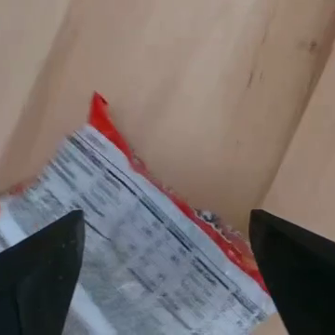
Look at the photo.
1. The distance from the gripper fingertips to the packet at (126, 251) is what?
Close to 6.0 centimetres.
